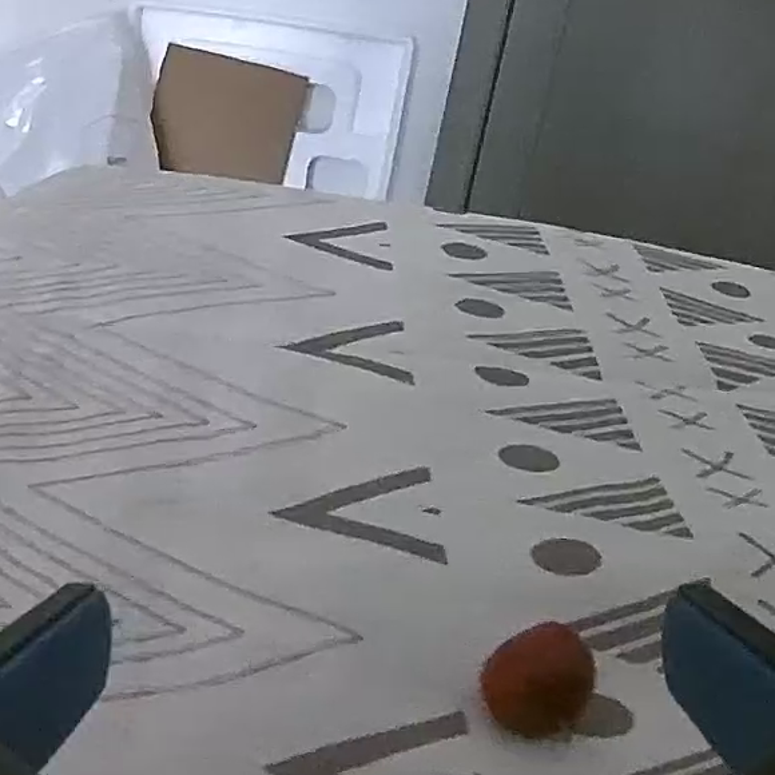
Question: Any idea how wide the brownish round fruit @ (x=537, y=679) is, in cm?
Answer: I'd say 2.6 cm.

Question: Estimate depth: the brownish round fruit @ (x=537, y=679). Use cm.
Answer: 20.6 cm or so.

